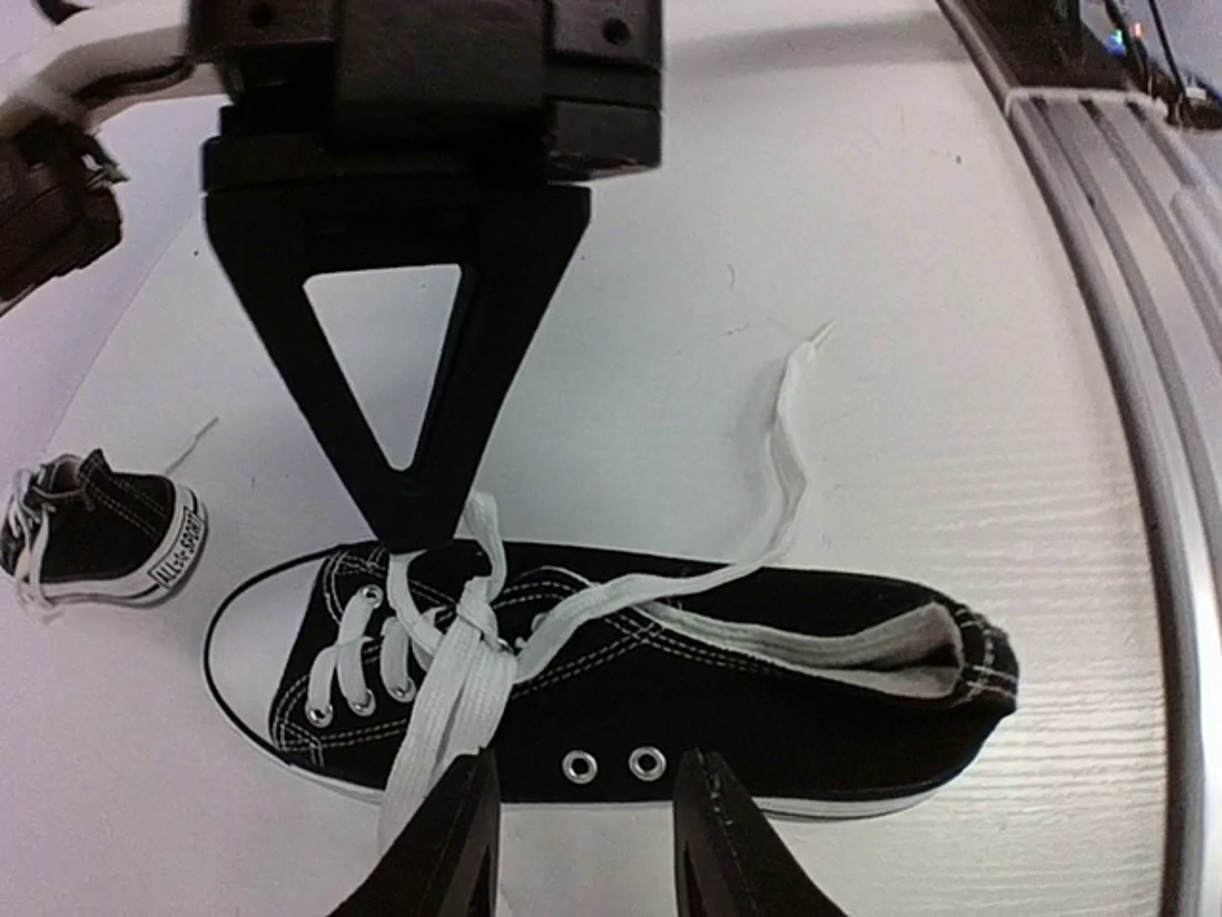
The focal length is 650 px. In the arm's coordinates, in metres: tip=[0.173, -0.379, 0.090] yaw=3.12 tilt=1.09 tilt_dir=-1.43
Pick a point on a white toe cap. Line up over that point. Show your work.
White toe cap: pixel (252, 639)
Where the gripper would land: (669, 798)
Offset right in the picture: about -0.137 m
Offset up in the picture: about 0.047 m
Picture right, in the arm's axes = (cos(yaw), sin(yaw)) = (cos(3.12), sin(3.12)) = (-1.000, 0.022)
Picture up, in the arm's axes = (-sin(yaw), cos(yaw)) = (-0.022, -1.000)
Move = offset right * picture right + offset up * picture up = -0.137 * (-1.000, 0.022) + 0.047 * (-0.022, -1.000) = (0.136, -0.050) m
New position = tip + move = (0.173, -0.379) + (0.136, -0.050) = (0.309, -0.429) m
Length of the move = sqrt(0.136^2 + (-0.050)^2) = 0.145 m
Already lined up (within 0.02 m)? 0.145 >= 0.02, so no
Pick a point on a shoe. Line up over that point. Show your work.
Shoe: pixel (90, 533)
Where the gripper would land: (669, 798)
Offset right in the picture: about -0.284 m
Offset up in the picture: about 0.103 m
Picture right, in the arm's axes = (cos(yaw), sin(yaw)) = (cos(3.12), sin(3.12)) = (-1.000, 0.022)
Picture up, in the arm's axes = (-sin(yaw), cos(yaw)) = (-0.022, -1.000)
Move = offset right * picture right + offset up * picture up = -0.284 * (-1.000, 0.022) + 0.103 * (-0.022, -1.000) = (0.282, -0.109) m
New position = tip + move = (0.173, -0.379) + (0.282, -0.109) = (0.455, -0.488) m
Length of the move = sqrt(0.282^2 + (-0.109)^2) = 0.302 m
Already lined up (within 0.02 m)? 0.302 >= 0.02, so no
